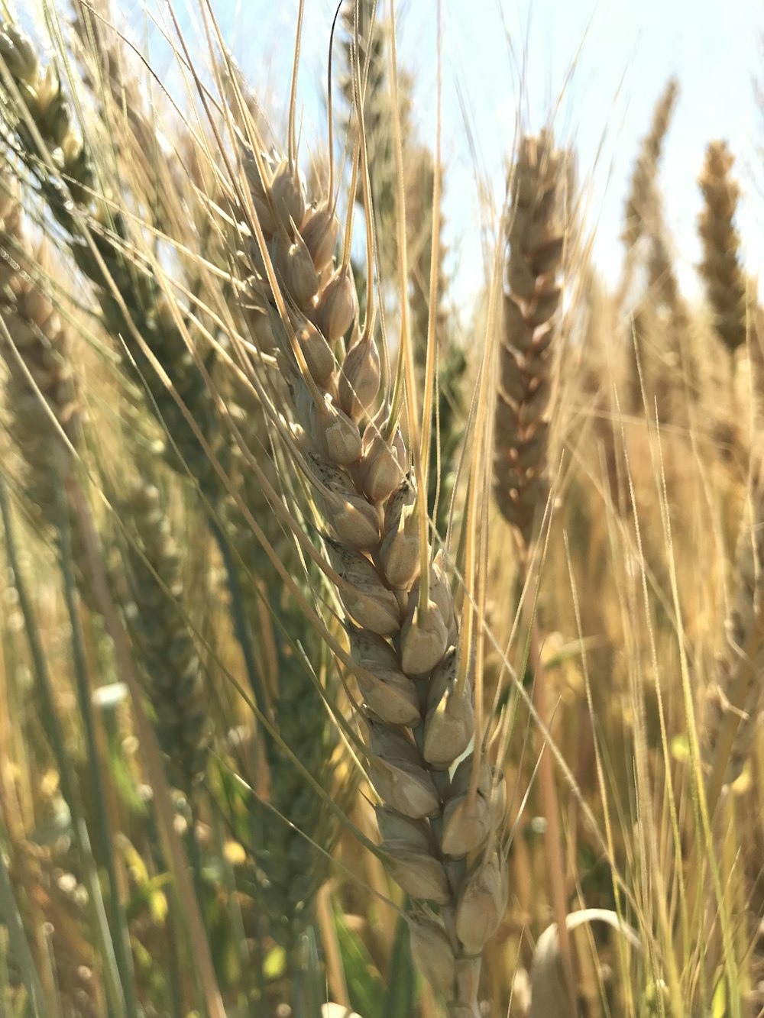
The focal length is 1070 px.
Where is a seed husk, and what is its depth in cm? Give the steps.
Pixel: (482, 904)
Edges: (469, 953), (495, 852)
Span in the image = √((495 - 469)² + (953 - 852)²) = 104 px
Real span ≈ 1.1 cm
Distance = focal length · real span / span in the image = 1070 · 1.1 / 104 = 11.3 cm
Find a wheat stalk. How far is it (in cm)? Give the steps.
Pixel: (383, 583)
Edges: (290, 149), (476, 1011)
Span in the image = √((476 - 290)² + (1011 - 149)²) = 882 px
Real span ≈ 9.5 cm
Distance = focal length · real span / span in the image = 1070 · 9.5 / 882 = 11.5 cm
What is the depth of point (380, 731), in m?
0.12
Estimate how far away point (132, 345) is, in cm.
15.2
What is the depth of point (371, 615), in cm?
11.2
